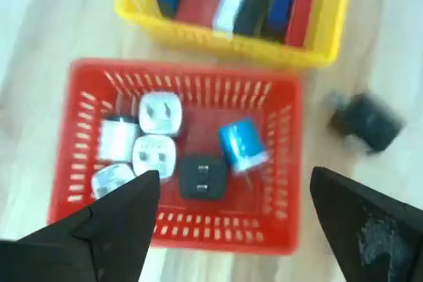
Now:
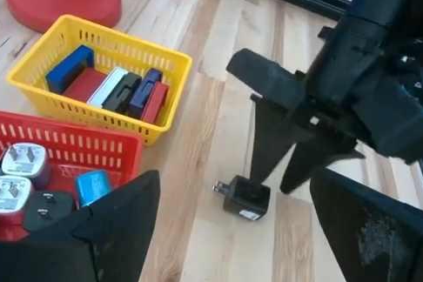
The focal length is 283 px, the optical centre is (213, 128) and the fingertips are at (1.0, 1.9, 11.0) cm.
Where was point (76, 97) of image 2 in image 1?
[196, 16]
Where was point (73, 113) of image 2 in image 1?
[199, 42]
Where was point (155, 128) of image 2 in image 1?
[314, 58]
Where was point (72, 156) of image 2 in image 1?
[206, 97]
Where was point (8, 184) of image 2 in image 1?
[152, 147]
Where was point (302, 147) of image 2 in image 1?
out of view
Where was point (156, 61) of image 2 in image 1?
out of view
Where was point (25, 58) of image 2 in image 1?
out of view
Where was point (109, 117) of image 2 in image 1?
[246, 46]
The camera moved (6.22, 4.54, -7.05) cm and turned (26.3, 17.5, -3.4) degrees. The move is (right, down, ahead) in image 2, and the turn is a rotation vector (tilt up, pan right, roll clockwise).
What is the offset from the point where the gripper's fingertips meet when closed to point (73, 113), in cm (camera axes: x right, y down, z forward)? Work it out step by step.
Match in image 1: (199, 42)
Lens distortion: small
With the camera's turn undone = (199, 42) rotated by (-26.3, -17.5, 3.4) degrees = (110, 171)
Shift in y = 171 - 113 = 58 px
Pixels from centre = 171 - 128 = 43 px
Depth = (focal length * move down - pixels from centre * move ahead) / shift = (283 * 4.54 - 43 * (-7.05)) / 58 = (1284.82 - (-303.15)) / 58 = 1587.97 / 58 = 27.4 cm
Right of the camera = (x - centre x) * depth / focal length = (73 - 213) * 27.4 / 283 = -13.6 cm
Down from the camera = (y - centre y) * depth / focal length = (113 - 128) * 27.4 / 283 = -1.5 cm
Offset = (right, down, depth) - fingertips = (-13.6, -1.5, 27.4) - (1.0, 1.9, 11.0) = (-14.6, -3.4, 16.4) cm
Would the fingertips close on that exact spot? no
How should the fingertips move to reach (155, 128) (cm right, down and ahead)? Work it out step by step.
Match in image 1: (314, 58)
Lens distortion: small
With the camera's turn undone = (314, 58) rotated by (-26.3, -17.5, 3.4) degrees = (222, 195)
Shift in x = 222 - 155 = 67 px
Pixels from centre = 222 - 213 = 9 px
Depth = (focal length * move right - pixels from centre * move ahead) / shift = (283 * 6.22 - 9 * (-7.05)) / 67 = (1760.26 - (-63.45)) / 67 = 1823.71 / 67 = 27.2 cm
Right of the camera = (x - centre x) * depth / focal length = (155 - 213) * 27.2 / 283 = -5.6 cm
Down from the camera = (y - centre y) * depth / focal length = (128 - 128) * 27.2 / 283 = 0.0 cm
Offset = (right, down, depth) - fingertips = (-5.6, 0.0, 27.2) - (1.0, 1.9, 11.0) = (-6.6, -1.9, 16.2) cm
Would the fingertips close on that exact spot? no
